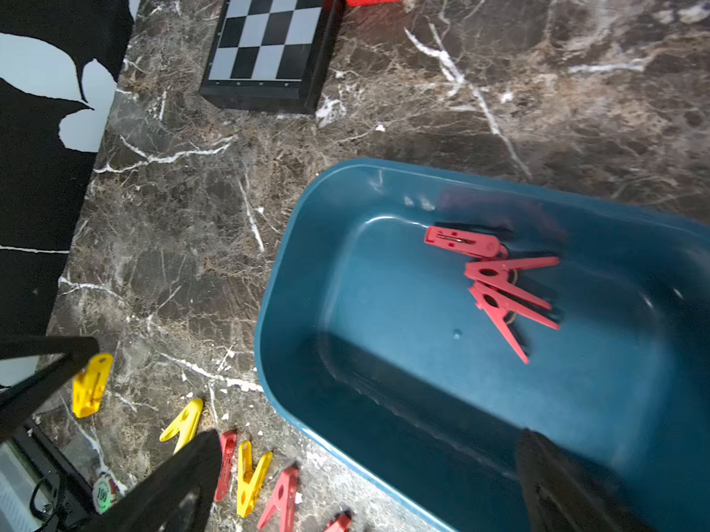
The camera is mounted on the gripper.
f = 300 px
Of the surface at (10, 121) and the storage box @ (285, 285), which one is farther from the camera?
surface at (10, 121)
